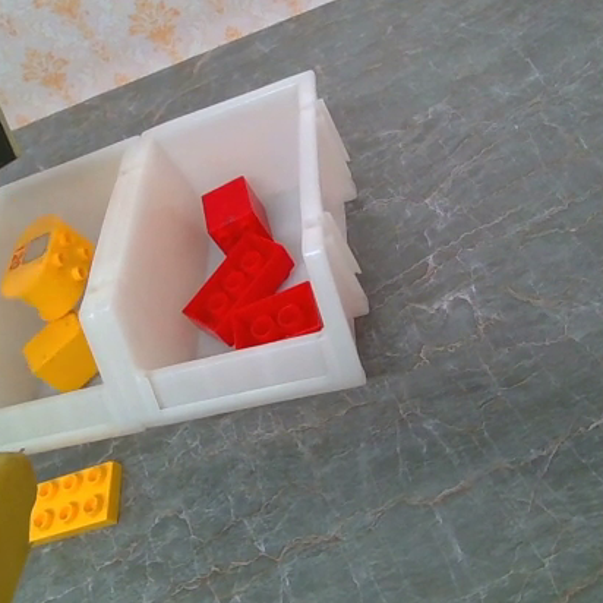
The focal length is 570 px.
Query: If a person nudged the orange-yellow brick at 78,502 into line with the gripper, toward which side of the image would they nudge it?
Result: Right
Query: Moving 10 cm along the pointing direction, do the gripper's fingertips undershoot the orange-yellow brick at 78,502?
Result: Yes
